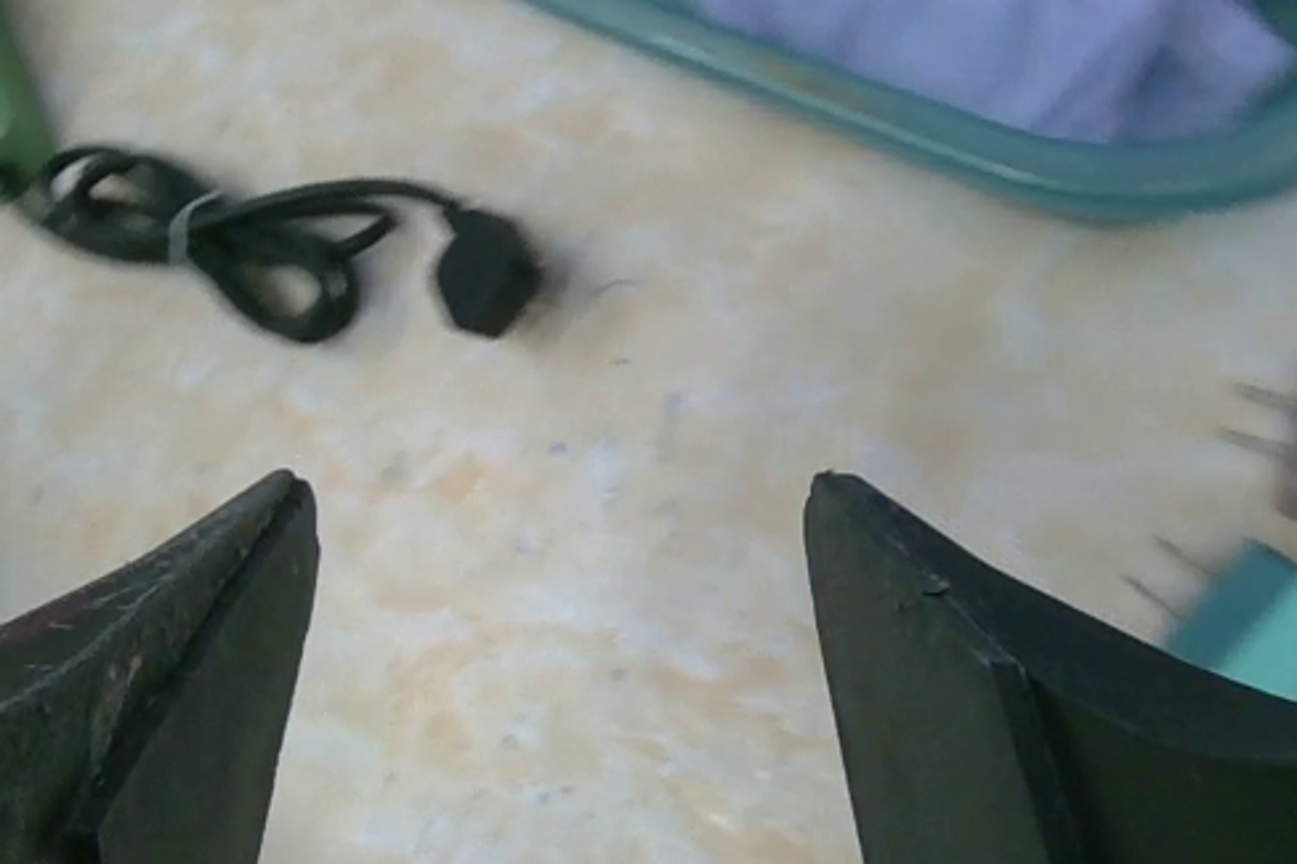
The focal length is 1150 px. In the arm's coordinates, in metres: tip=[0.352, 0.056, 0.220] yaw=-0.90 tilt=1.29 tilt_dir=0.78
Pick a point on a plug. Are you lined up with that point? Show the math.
Plug: pixel (485, 275)
Going straight down, the gripper lands at: (838, 677)
Offset right in the image ≈ -0.098 m
Offset up in the image ≈ 0.125 m
Image right, in the arm's axes = (cos(yaw), sin(yaw)) = (cos(-0.90), sin(-0.90)) = (0.622, -0.783)
Image up, in the arm's axes = (-sin(yaw), cos(yaw)) = (0.783, 0.622)
Move = offset right × image right + offset up × image up = -0.098 × (0.622, -0.783) + 0.125 × (0.783, 0.622) = (0.037, 0.154) m
Goal = tip + move = (0.352, 0.056) + (0.037, 0.154) = (0.389, 0.210) m
Distance to move = √(0.037² + 0.154²) = 0.158 m
Lined up (within 0.02 m)? 0.158 ≥ 0.02, so no
